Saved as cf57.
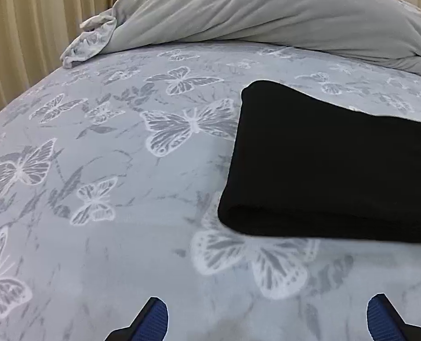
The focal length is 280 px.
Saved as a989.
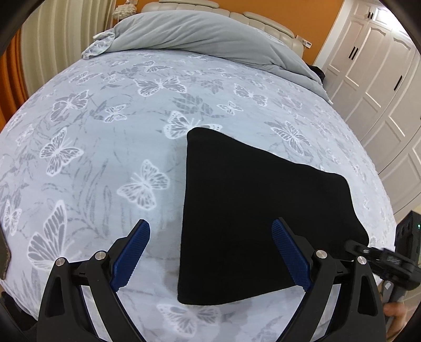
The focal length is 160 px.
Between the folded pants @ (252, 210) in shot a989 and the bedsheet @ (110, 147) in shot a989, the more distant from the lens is the bedsheet.
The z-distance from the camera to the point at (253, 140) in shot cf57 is 26 cm.
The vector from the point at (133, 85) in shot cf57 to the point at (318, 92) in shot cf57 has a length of 35 cm.
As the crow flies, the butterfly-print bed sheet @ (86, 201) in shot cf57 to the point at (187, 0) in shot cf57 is 67 cm.
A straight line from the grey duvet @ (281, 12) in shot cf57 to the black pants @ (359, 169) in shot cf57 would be 62 cm long.
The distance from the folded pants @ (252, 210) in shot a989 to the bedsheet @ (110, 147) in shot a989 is 24 cm.
